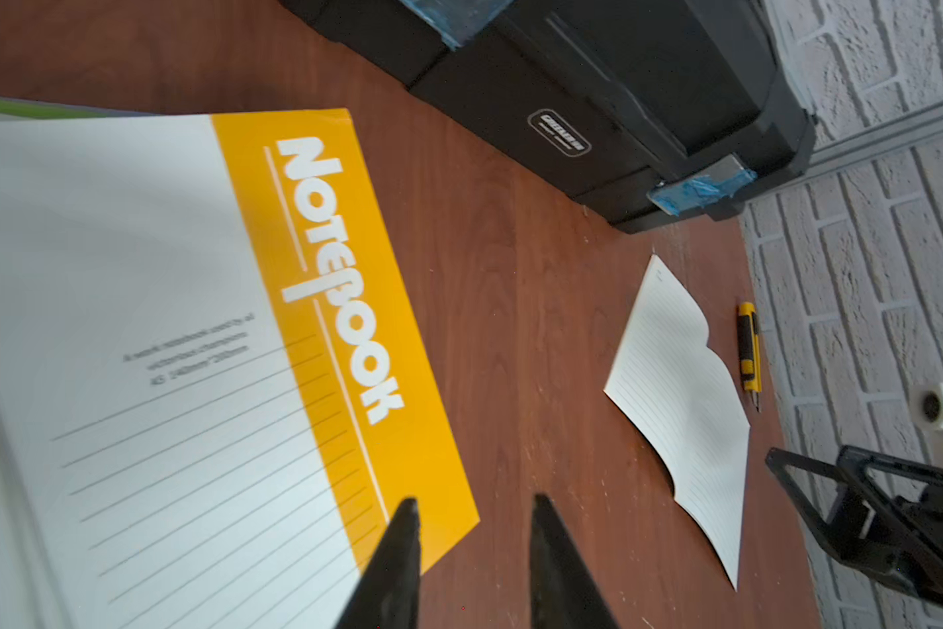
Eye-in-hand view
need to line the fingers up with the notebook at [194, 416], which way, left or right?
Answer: left
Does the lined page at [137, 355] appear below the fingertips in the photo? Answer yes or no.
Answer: no
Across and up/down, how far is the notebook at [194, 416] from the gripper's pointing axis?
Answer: left: 10.1cm and down: 3.1cm
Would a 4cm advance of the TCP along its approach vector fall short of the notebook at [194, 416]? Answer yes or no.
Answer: yes
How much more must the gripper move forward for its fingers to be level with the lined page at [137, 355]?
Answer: 6.0cm
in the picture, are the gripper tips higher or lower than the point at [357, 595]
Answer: higher
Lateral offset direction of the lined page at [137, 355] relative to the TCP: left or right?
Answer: left
